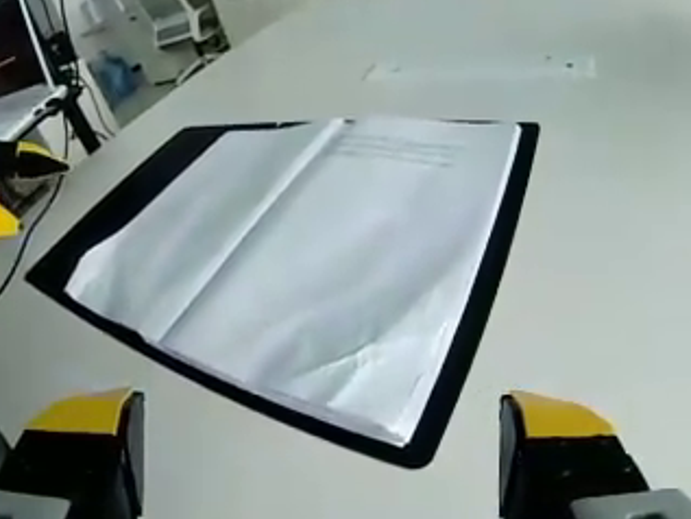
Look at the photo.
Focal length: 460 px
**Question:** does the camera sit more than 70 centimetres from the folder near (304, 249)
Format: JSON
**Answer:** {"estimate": false}

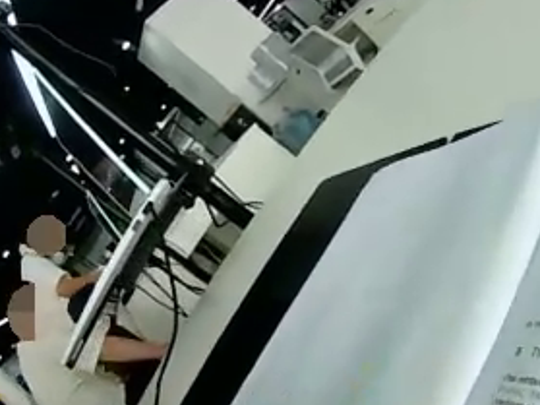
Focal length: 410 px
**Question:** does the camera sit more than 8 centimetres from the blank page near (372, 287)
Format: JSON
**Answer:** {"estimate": true}

